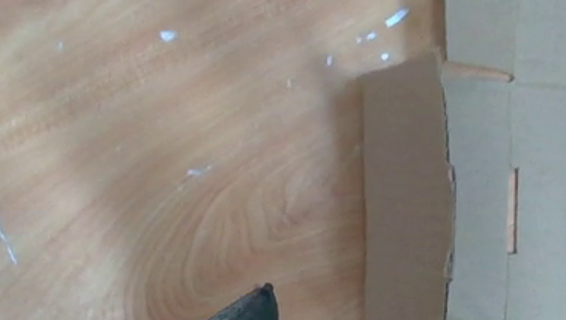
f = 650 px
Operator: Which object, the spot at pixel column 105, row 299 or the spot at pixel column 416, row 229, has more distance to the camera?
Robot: spot at pixel column 105, row 299
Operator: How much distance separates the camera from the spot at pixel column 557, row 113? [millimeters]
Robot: 219
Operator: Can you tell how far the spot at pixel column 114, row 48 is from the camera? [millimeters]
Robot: 203
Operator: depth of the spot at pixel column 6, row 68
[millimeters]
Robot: 200
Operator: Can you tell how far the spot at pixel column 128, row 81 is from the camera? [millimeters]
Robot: 203
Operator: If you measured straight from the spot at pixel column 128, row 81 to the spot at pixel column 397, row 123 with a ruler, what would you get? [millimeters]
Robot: 78
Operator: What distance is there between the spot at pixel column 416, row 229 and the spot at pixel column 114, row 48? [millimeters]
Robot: 100
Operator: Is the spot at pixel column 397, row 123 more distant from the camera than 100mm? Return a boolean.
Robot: true
